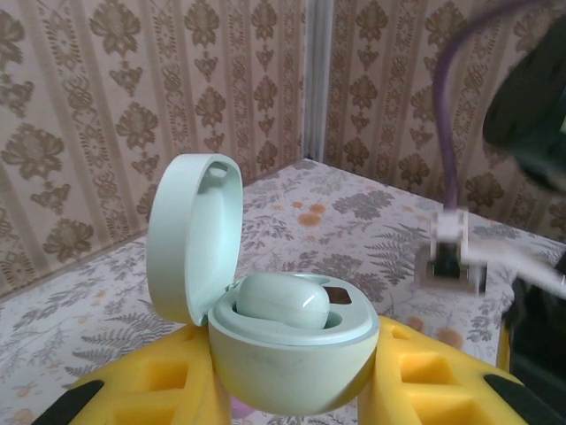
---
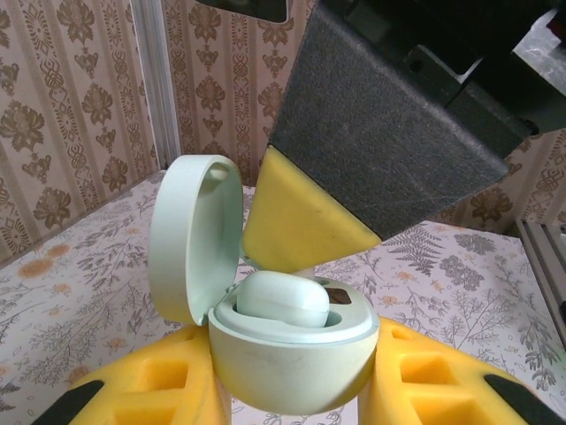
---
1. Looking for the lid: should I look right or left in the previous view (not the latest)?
left
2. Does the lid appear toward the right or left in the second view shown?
left
